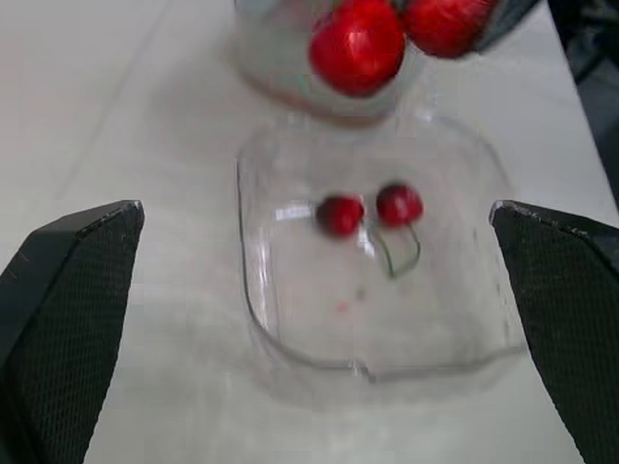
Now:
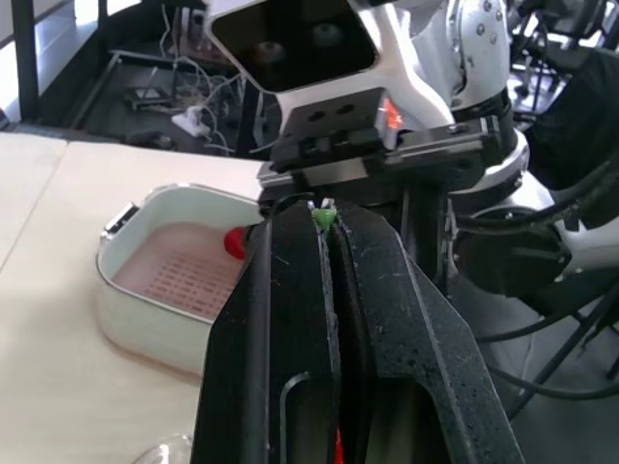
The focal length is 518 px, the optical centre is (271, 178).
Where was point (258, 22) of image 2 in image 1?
out of view
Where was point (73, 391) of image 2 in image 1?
[219, 115]
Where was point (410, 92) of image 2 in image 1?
out of view
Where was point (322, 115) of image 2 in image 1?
out of view
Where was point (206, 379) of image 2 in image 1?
on the gripper
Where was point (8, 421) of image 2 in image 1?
[167, 131]
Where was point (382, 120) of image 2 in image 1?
out of view
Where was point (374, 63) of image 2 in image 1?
out of view
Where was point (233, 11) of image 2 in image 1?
out of view
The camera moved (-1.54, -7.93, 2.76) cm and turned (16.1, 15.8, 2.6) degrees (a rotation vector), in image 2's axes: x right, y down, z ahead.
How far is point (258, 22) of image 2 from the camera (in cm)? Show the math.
In image 1: out of view, so can't triangulate
Depth by eye ≈ 14.6 cm
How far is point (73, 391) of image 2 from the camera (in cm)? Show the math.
In image 1: (219, 115)
Lens distortion: small
Corrected for the turn = (219, 115) rotated by (-16.1, -15.8, -2.6) degrees = (65, 269)
Shift in y = 269 − 391 = -122 px
Pixels from centre = 269 − 178 = 91 px
Depth = (focal length × move down − pixels from centre × move ahead) / shift = (518 × (-7.93) − 91 × 2.76) / (-122) = (-4107.74 − 251.16) / (-122) = -4358.9 / (-122) = 35.7 cm
